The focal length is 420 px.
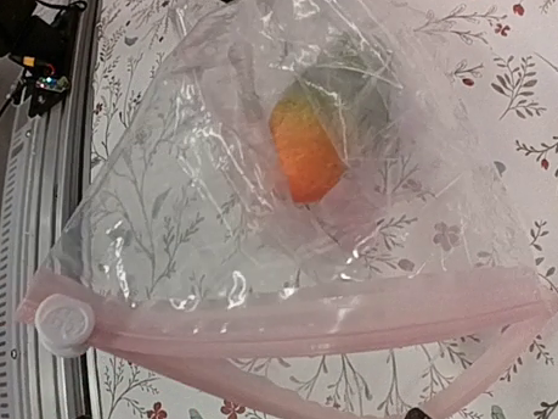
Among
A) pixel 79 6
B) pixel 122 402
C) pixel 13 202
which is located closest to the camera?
pixel 122 402

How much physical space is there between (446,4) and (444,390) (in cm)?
26.8

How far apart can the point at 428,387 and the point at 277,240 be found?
0.128 m

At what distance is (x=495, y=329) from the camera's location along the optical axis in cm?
19.9

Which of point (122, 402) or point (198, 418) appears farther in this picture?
point (122, 402)

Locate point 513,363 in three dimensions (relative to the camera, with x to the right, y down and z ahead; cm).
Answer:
(12.8, 8.0, 18.9)

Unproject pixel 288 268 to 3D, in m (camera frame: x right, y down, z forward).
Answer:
(0.006, 0.036, 0.254)

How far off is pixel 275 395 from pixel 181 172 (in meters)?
0.177

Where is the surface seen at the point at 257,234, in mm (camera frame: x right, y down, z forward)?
(-14, 16, 269)

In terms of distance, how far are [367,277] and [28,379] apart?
328mm

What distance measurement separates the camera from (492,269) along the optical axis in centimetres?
20.9

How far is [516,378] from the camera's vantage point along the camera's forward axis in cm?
18.6

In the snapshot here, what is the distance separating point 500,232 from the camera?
21.5 centimetres

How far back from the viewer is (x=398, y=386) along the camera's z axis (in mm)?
210

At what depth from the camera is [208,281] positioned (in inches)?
10.80

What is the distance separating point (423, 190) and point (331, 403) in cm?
13.6

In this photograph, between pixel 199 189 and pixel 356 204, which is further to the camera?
pixel 199 189

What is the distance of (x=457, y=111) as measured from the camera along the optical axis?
9.77 inches

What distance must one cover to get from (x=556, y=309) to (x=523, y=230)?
48 mm

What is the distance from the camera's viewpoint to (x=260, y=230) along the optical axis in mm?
269

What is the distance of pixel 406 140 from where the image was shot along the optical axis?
25.1 cm

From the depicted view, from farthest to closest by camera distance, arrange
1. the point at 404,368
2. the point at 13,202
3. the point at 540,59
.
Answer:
the point at 13,202, the point at 540,59, the point at 404,368

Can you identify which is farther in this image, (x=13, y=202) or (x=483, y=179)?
(x=13, y=202)
